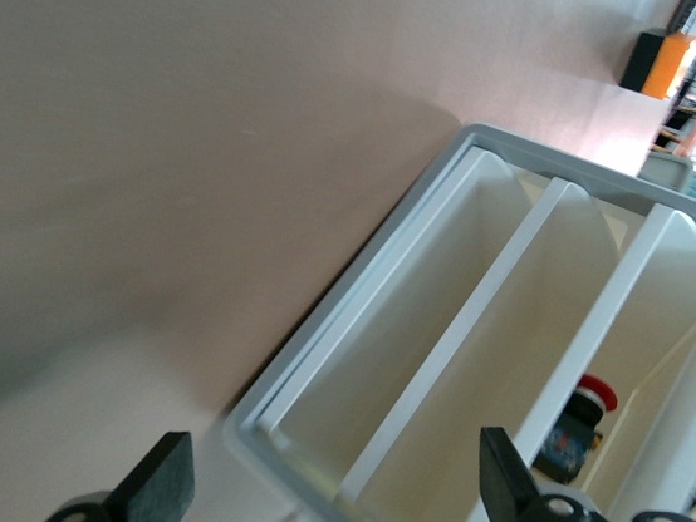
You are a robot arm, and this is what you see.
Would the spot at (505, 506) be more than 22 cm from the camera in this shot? nope
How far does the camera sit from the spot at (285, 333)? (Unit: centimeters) 31.3
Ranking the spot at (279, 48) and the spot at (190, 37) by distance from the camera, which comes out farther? spot at (279, 48)
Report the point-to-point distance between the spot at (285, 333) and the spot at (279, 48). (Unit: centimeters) 17.5
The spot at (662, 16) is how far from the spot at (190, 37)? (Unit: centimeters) 81.0
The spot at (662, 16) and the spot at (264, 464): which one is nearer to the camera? spot at (264, 464)
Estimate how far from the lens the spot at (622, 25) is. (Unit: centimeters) 56.4
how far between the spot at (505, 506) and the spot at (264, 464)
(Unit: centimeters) 19.6
